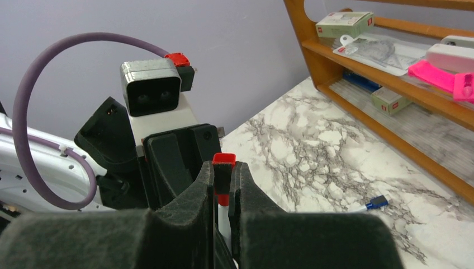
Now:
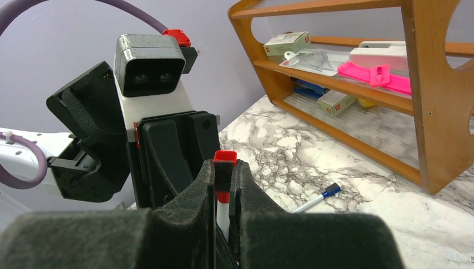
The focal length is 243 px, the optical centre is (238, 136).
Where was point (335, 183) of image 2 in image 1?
[382, 195]
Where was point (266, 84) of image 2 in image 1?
[312, 67]
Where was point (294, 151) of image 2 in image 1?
[337, 148]
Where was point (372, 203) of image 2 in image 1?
[425, 226]
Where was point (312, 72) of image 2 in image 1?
[373, 67]
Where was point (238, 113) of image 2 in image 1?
[278, 95]
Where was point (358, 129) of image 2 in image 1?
[417, 134]
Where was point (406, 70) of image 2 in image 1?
out of view
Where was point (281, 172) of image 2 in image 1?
[320, 170]
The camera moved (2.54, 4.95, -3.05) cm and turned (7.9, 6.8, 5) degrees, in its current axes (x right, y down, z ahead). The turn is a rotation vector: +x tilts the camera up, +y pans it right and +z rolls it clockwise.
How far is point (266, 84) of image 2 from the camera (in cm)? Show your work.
Same point in image 1: (312, 67)
Lens distortion: small
Corrected for the turn = (312, 67) rotated by (-7.9, -6.8, -5) degrees = (275, 99)
Shift in y = 99 - 84 = 15 px
Pixels from centre = 99 - 136 = -37 px
Depth = (focal length * move down - pixels from centre * move ahead) / shift = (243 * 4.95 - (-37) * (-3.05)) / 15 = (1202.85 - 112.85) / 15 = 1090 / 15 = 72.7 cm
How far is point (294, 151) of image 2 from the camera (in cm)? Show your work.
Same point in image 1: (337, 148)
Lens distortion: small
Corrected for the turn = (337, 148) rotated by (-7.9, -6.8, -5) degrees = (308, 174)
Shift in y = 174 - 151 = 23 px
Pixels from centre = 174 - 136 = 38 px
Depth = (focal length * move down - pixels from centre * move ahead) / shift = (243 * 4.95 - 38 * (-3.05)) / 23 = (1202.85 - (-115.9)) / 23 = 1318.75 / 23 = 57.3 cm
